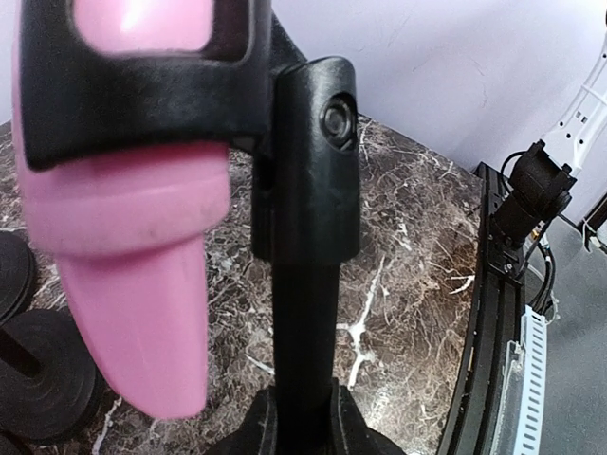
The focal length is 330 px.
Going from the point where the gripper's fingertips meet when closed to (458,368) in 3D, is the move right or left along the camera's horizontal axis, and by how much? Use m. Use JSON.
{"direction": "right", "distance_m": 0.155}

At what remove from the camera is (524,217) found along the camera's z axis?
1.207 feet

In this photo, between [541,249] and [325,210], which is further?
[541,249]

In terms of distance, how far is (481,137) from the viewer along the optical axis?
55.6 cm

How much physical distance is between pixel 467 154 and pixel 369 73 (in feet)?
0.850

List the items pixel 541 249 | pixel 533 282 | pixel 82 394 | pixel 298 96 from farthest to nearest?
pixel 541 249 > pixel 533 282 > pixel 82 394 > pixel 298 96

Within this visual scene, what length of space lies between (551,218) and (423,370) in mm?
261

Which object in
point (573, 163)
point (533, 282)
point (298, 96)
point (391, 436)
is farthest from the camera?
point (533, 282)

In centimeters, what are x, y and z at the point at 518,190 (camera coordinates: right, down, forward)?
(29.3, -5.1, 35.7)

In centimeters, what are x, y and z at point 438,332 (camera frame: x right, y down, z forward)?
(14.3, 10.3, 29.2)

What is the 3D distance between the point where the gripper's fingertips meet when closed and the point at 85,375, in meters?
0.180

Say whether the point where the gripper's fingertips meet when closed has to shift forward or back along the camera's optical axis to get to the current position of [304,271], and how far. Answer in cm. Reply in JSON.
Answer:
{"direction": "back", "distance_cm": 2.6}

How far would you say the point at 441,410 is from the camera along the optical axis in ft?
0.772

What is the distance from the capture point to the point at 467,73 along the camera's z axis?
500 millimetres

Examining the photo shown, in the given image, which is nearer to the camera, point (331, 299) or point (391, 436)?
point (331, 299)

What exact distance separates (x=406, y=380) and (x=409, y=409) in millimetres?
26

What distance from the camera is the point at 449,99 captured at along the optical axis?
0.547 m

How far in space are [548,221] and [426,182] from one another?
19.6cm

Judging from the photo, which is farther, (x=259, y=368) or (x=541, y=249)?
(x=541, y=249)

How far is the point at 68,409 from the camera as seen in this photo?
0.160 m

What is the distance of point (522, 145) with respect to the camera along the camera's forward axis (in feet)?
1.712

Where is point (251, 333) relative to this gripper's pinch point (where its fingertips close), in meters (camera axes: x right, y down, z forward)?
(-0.038, 0.031, 0.162)

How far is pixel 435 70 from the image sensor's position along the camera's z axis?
0.527 metres

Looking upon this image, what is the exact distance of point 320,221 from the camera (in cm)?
6.1

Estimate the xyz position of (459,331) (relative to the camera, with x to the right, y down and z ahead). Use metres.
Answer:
(0.170, 0.106, 0.297)

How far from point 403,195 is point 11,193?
1.654 feet

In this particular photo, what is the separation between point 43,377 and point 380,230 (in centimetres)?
36.1
